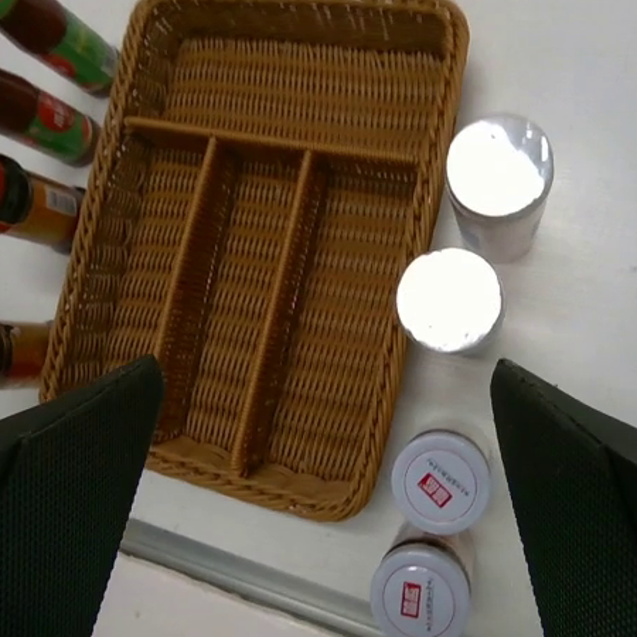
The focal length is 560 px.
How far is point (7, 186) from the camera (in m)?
0.417
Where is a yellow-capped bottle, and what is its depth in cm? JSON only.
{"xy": [26, 13], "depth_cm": 43.6}
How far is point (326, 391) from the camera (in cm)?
45.3
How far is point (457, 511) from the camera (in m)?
0.336
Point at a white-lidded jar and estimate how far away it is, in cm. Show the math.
Location: (500, 170)
Endpoints: (449, 192), (551, 185)
Apparent span = √((551 - 449)² + (192 - 185)²) = 102 px
Actual span ≈ 5.3 cm
Depth = focal length × actual span / apparent span = 560 × 5.3 / 102 = 29.1 cm
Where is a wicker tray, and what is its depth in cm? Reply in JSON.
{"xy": [261, 204], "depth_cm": 48.5}
